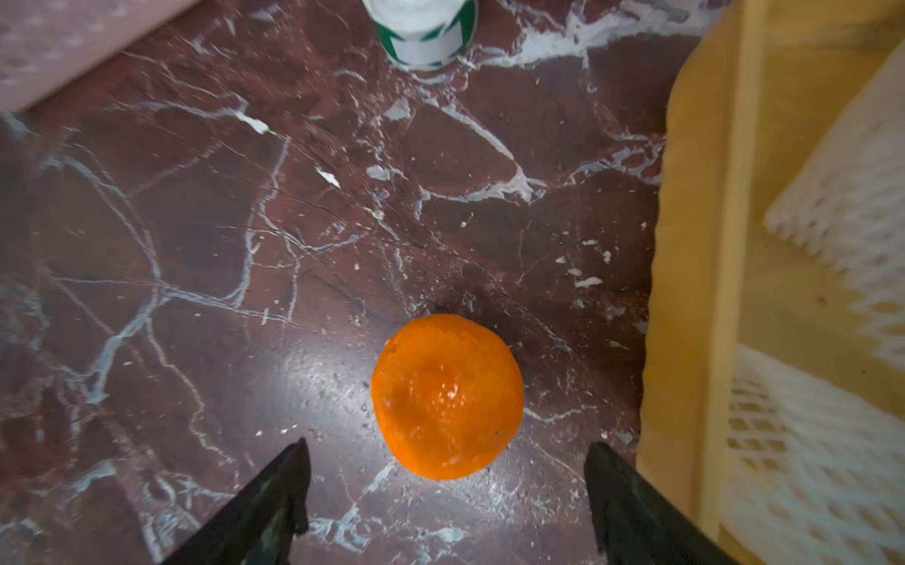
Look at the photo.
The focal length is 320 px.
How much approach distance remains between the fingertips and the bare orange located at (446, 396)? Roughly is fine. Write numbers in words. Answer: Three centimetres.
